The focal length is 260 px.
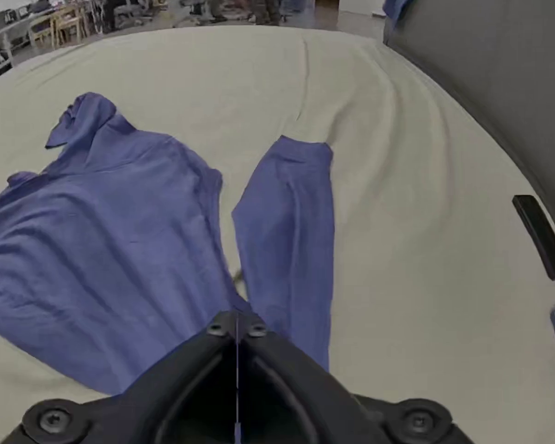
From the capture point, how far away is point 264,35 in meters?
0.816

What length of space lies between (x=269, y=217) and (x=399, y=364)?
198mm

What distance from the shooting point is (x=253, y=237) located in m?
0.270

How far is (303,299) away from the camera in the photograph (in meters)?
0.235

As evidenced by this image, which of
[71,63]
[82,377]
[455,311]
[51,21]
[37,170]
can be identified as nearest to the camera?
[82,377]

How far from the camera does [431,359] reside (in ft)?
0.668

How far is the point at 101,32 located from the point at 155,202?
17.084 ft

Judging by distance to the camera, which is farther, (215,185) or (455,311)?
(215,185)

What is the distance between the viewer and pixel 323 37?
0.867 m

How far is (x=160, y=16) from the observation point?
11.565 feet

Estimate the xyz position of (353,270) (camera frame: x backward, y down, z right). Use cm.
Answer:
(-25.8, 4.9, 7.7)

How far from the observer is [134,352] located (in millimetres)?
183

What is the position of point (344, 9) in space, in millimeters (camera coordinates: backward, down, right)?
(-5142, -5290, 1959)

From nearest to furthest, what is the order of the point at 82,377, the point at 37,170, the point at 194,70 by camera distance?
the point at 82,377, the point at 37,170, the point at 194,70

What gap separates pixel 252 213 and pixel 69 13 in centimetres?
584.1

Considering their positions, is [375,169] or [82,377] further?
[375,169]

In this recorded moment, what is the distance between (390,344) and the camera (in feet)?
0.699

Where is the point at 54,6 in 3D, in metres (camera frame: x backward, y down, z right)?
(-2.579, -4.225, -4.211)

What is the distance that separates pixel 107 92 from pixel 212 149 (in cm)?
38.3

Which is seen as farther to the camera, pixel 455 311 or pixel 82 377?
pixel 455 311

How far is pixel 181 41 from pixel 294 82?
0.557m

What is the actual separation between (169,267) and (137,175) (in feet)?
0.495

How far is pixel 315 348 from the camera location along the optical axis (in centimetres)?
20.9
